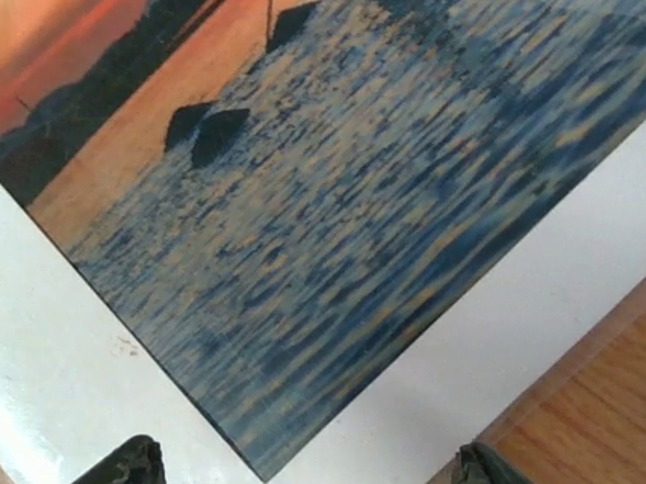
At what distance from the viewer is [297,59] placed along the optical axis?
0.149 metres

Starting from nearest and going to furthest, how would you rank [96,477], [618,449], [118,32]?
[96,477] → [618,449] → [118,32]

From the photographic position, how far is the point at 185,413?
0.479ft

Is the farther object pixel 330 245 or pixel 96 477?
pixel 330 245

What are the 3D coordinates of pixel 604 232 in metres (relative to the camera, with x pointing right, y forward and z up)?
(0.064, 0.137, 0.002)

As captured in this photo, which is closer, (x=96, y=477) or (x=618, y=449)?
(x=96, y=477)

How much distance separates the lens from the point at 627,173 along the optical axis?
137mm

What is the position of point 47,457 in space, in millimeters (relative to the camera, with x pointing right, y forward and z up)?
(-72, 151, -57)

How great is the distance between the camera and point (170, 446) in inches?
5.75

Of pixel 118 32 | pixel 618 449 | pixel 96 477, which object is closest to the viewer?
pixel 96 477

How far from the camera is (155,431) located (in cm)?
14.7

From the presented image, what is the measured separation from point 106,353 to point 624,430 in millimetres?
126

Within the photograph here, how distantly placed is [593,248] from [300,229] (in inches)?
2.68

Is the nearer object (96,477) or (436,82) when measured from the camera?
(96,477)

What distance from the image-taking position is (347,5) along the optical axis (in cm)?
14.9

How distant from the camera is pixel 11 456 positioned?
15.2 cm

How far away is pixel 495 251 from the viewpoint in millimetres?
139

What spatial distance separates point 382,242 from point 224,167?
0.044 metres

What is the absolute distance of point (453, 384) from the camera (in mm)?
139

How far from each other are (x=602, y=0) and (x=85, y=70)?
0.426 feet

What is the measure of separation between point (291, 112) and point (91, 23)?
0.061 meters

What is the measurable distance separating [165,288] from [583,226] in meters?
0.101

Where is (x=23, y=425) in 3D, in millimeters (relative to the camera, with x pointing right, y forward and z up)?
(-79, 152, -49)
